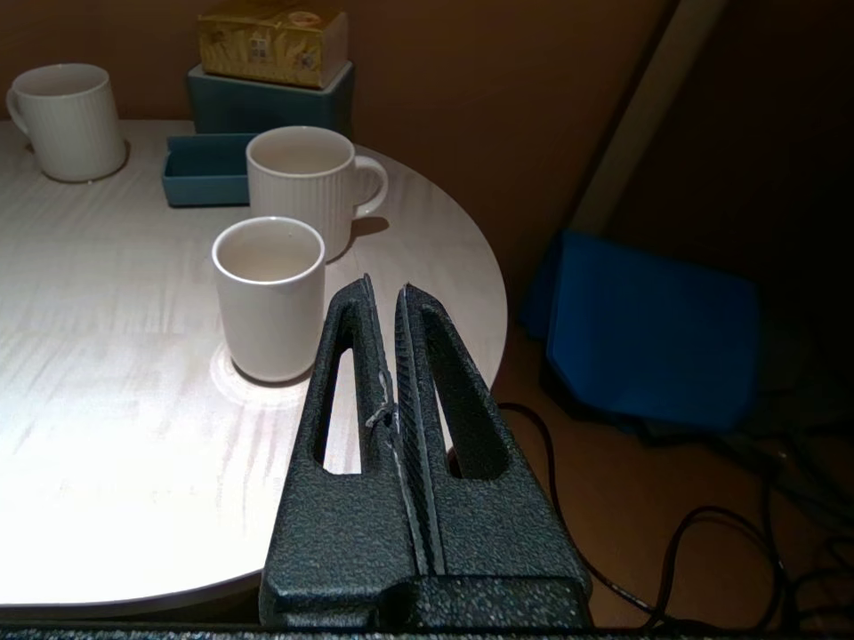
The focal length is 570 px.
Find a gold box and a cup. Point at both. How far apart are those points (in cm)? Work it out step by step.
Gold box: at (275, 41), depth ≈ 56.2 cm
Cup: at (61, 100), depth ≈ 55.2 cm
Offset across the image ≈ 21.7 cm
Depth offset = 56.2 - 55.2 = 1.0 cm
Straight-line distance = sqrt(offset across the image^2 + depth offset^2) = sqrt(21.7^2 + 1.0^2) = 21.7 cm
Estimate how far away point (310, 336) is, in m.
0.367
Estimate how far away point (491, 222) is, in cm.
85.9
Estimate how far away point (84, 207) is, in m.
0.578
